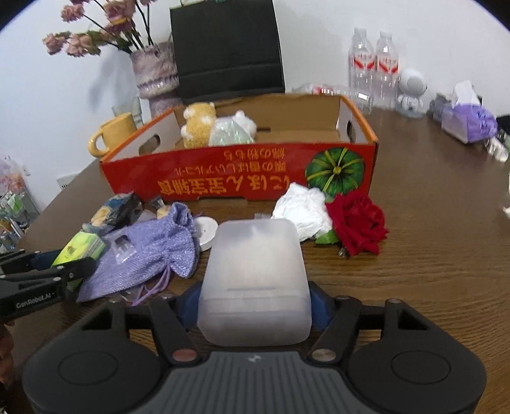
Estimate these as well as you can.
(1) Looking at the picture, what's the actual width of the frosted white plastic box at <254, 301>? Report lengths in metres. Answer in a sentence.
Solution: The real width of the frosted white plastic box at <254, 301> is roughly 0.054 m.
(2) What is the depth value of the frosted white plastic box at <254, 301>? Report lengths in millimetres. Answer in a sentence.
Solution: Relative to the camera, the frosted white plastic box at <254, 301> sits at a depth of 109 mm.
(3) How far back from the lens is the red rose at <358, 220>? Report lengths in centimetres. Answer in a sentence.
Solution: The camera is separated from the red rose at <358, 220> by 18.0 cm.
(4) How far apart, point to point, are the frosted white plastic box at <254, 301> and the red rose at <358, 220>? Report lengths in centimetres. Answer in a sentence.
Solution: The direct distance between the frosted white plastic box at <254, 301> and the red rose at <358, 220> works out to 11.8 cm.
